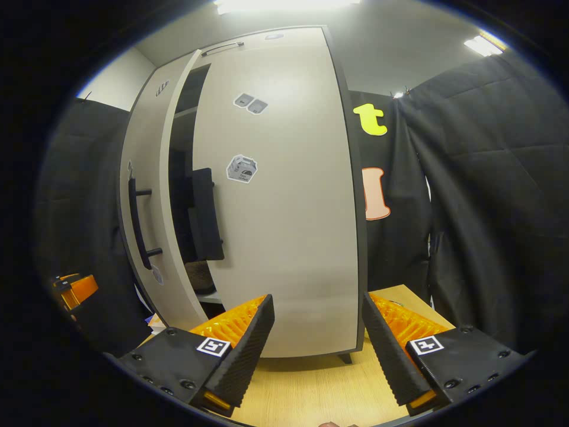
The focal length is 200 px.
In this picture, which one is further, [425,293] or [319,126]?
[425,293]

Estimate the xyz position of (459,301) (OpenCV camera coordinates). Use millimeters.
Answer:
(813, 492, 511)

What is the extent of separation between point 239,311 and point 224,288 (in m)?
0.211

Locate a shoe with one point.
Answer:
(198, 276)

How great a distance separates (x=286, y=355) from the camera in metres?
0.326

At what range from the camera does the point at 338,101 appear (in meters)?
0.245

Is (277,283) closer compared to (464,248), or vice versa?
(277,283)

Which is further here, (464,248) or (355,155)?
(464,248)

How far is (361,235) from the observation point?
27.6cm

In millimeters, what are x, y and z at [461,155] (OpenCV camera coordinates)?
(737, -302, 501)

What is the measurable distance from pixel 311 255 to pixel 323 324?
0.579ft

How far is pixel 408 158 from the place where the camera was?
2.720 ft

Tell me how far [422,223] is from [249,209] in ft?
3.043

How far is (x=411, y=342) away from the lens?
0.171 ft

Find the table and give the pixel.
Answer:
(316, 394)

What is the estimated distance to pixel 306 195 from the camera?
26.6 cm

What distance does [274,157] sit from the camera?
0.261 m

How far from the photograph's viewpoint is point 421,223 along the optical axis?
0.796m

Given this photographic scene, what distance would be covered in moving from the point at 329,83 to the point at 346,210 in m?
0.247
